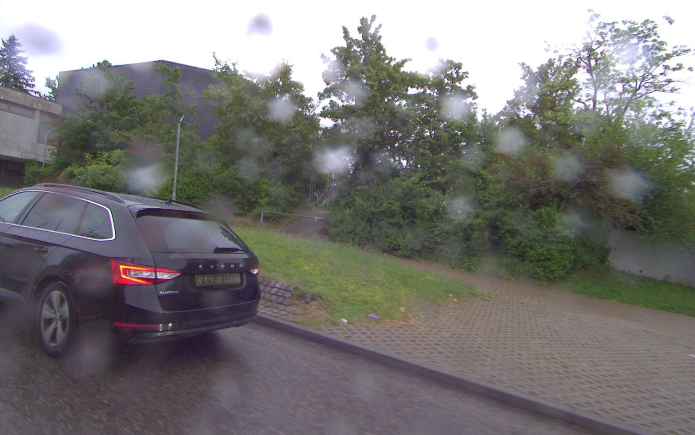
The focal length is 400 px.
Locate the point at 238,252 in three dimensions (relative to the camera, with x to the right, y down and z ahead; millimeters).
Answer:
(-994, 308, 3693)

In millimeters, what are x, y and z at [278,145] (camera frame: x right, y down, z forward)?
(-4226, -4234, 24888)

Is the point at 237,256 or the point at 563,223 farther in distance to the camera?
the point at 563,223

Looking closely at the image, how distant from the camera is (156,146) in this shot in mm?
21270

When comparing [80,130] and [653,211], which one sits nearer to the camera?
[653,211]

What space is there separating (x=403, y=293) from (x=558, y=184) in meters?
9.93

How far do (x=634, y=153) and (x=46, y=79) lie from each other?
69.3 m

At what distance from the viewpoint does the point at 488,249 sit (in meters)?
16.6

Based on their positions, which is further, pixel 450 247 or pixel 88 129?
pixel 88 129

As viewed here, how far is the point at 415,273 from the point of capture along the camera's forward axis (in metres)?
10.2

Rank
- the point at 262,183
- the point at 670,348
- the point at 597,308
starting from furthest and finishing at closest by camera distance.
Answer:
the point at 262,183
the point at 597,308
the point at 670,348

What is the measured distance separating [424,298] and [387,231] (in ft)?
27.7

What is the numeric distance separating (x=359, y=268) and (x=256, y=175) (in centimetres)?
1516

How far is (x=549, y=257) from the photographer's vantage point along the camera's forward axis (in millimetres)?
14048

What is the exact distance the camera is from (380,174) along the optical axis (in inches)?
784

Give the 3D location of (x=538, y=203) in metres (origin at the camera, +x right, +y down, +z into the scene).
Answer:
(6.90, -0.50, 14.58)

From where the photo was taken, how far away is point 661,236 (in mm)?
15654

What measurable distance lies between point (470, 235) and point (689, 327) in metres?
7.14

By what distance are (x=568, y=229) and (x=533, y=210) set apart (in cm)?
133

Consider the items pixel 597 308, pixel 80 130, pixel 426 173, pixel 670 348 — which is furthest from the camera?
pixel 80 130

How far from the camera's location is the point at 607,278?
50.8 ft

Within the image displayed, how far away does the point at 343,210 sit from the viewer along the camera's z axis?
1927 centimetres

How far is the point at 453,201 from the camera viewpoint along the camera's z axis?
672 inches
